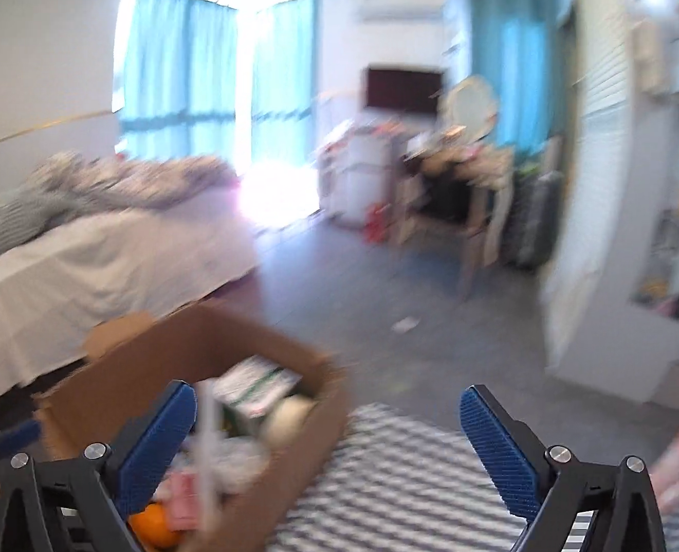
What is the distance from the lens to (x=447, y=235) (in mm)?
2587

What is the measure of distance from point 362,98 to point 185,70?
1.722 m

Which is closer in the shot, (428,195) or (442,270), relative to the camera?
(428,195)

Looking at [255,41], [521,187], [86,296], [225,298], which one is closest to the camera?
[86,296]

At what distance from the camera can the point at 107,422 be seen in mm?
268

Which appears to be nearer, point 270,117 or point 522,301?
point 522,301

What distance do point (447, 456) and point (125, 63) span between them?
10.287ft

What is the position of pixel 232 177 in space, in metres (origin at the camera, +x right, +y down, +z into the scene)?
(-0.477, -0.447, 1.320)

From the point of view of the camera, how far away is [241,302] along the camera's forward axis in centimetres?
154.3

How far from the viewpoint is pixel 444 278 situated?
1.880 meters

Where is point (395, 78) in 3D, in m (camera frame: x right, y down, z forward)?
(0.476, -1.646, 2.255)

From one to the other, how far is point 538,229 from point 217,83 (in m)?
3.258

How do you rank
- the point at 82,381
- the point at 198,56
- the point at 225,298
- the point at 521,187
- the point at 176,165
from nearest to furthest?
the point at 82,381, the point at 176,165, the point at 225,298, the point at 521,187, the point at 198,56

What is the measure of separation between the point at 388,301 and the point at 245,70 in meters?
3.095

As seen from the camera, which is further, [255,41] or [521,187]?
[255,41]

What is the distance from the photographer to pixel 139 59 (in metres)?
1.856

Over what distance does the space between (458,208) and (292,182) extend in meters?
1.948

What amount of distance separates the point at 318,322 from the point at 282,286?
1.288 ft

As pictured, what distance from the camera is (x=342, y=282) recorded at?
5.817 ft

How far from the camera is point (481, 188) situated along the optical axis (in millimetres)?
1380

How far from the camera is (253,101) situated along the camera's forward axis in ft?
10.319

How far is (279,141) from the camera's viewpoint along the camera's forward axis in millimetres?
3194

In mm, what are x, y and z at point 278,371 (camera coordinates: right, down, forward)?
(-72, 112, 359)
